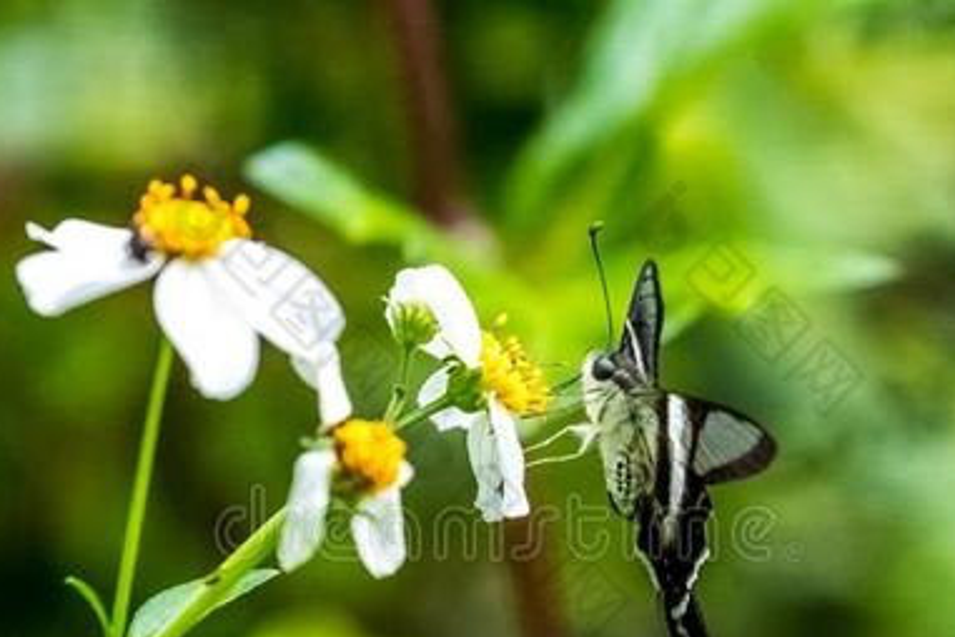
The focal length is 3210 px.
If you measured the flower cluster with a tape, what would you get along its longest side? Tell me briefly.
Roughly 45 mm.
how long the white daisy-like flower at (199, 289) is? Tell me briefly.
around 27 mm
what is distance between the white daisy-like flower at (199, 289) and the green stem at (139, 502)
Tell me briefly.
18 mm
